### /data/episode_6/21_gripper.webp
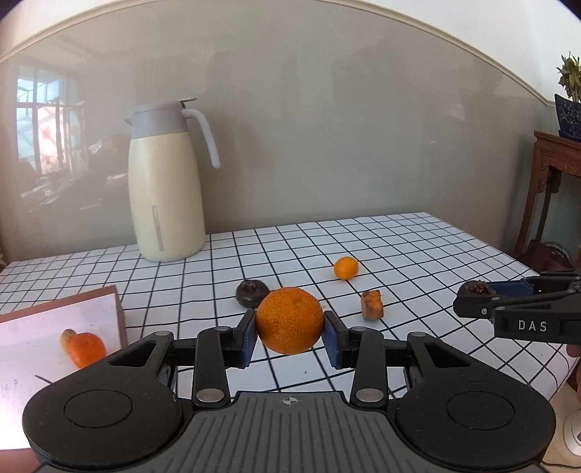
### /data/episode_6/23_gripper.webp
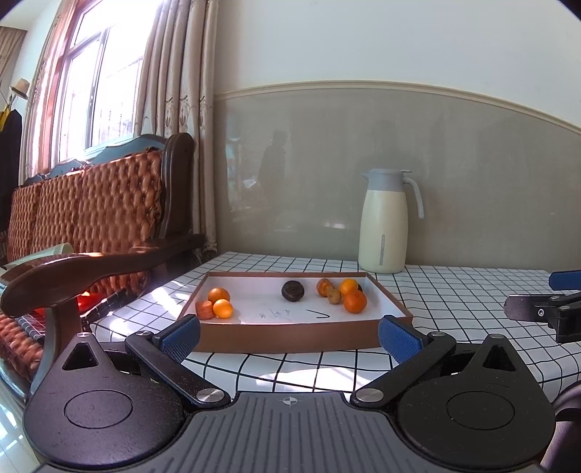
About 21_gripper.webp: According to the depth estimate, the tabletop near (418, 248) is 488 mm from the camera.
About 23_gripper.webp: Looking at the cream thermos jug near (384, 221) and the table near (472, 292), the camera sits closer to the table.
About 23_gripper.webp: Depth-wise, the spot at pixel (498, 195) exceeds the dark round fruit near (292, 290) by 159 mm.
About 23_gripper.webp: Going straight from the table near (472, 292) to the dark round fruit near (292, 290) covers 424 mm.
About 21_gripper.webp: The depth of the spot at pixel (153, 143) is 361 mm.
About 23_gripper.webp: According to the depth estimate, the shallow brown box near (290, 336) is 342 mm from the camera.
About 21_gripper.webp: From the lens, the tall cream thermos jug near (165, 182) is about 388 mm away.
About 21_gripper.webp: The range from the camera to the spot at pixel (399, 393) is 201 mm.
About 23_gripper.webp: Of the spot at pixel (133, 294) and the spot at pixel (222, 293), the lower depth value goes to the spot at pixel (222, 293).
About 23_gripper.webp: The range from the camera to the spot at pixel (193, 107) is 793 mm.
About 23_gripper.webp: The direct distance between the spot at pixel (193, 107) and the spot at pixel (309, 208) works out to 530 mm.
